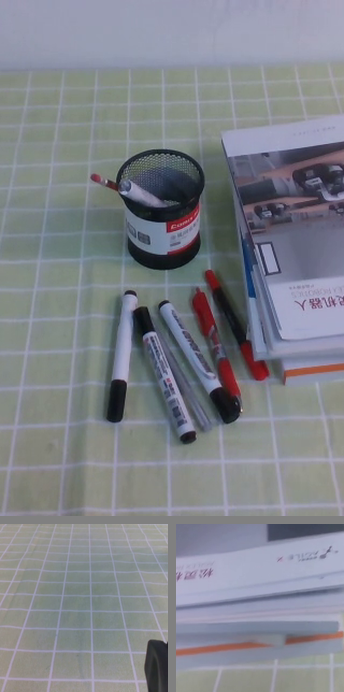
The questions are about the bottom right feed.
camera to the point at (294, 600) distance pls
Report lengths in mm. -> About 292 mm
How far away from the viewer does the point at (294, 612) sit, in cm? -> About 28.9 cm
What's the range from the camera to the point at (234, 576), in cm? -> About 31.0 cm
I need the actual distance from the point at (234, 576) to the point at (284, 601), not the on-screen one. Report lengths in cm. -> About 5.0 cm
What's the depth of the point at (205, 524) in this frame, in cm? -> About 38.0 cm
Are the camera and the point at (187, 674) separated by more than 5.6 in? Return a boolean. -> True
